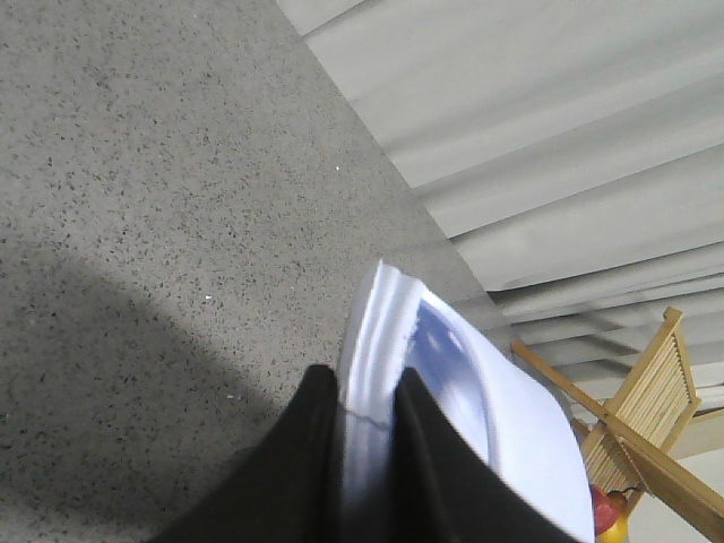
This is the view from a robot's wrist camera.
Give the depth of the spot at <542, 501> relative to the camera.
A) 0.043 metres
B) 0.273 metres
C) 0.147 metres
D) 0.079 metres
C

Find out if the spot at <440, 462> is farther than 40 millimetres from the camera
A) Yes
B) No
A

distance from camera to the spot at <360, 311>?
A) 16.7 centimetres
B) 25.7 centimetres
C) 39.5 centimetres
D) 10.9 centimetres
D

